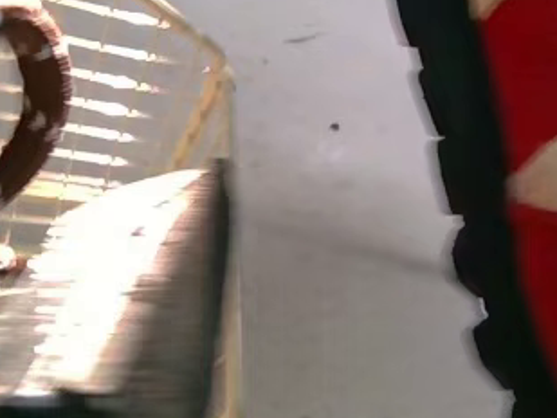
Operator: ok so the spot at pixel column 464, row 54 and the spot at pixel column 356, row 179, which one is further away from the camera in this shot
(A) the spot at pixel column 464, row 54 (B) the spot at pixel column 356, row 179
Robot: (B) the spot at pixel column 356, row 179
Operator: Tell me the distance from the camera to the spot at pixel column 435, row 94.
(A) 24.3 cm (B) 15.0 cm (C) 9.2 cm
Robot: (C) 9.2 cm
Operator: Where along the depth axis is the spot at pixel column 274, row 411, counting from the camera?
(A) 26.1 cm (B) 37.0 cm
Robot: (A) 26.1 cm
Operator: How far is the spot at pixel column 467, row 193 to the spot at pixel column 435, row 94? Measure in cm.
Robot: 1.4 cm
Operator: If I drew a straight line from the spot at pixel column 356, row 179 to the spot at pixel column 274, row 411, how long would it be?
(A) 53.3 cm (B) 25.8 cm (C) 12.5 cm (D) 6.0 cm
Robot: (C) 12.5 cm
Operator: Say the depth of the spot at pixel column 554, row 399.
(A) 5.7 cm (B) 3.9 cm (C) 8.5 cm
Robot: (C) 8.5 cm
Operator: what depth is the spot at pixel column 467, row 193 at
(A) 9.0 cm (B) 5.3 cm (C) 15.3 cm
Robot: (A) 9.0 cm
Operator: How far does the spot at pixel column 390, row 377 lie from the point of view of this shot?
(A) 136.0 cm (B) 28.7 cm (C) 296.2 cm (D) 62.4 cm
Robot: (B) 28.7 cm
